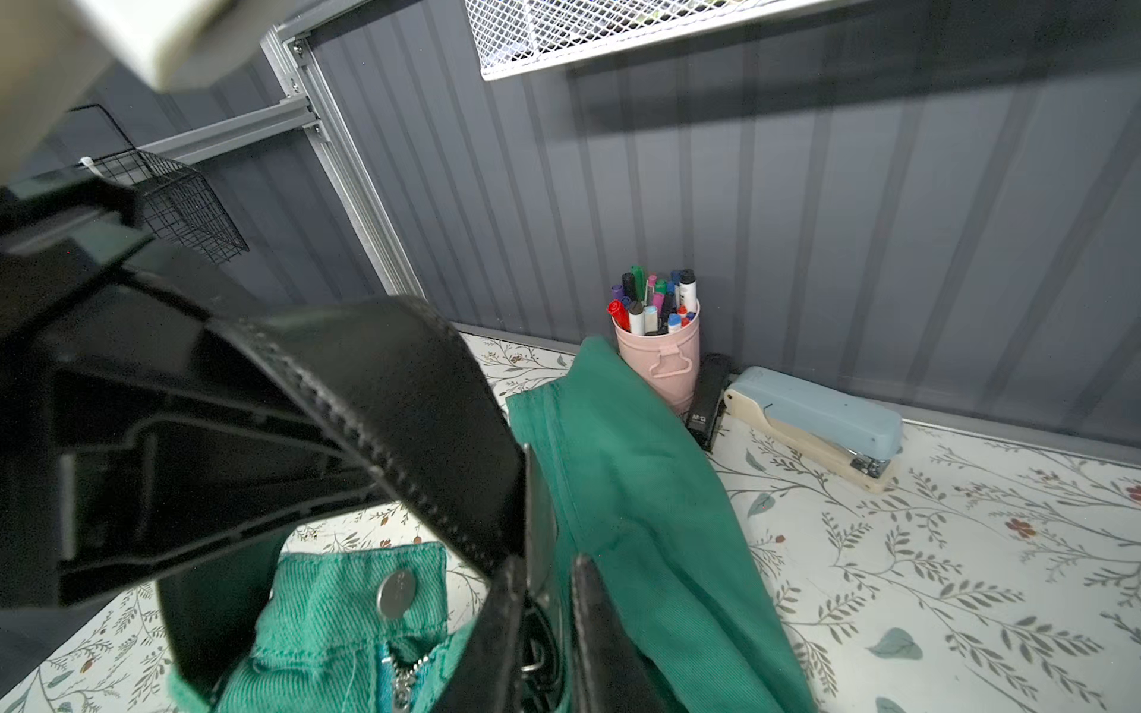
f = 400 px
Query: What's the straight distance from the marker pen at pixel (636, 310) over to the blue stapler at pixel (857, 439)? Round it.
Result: Around 22 centimeters.
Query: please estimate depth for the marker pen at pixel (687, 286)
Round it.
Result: Around 42 centimeters.
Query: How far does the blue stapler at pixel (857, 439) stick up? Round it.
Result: Around 6 centimeters.
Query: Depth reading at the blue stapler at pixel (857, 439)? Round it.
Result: Around 34 centimeters.
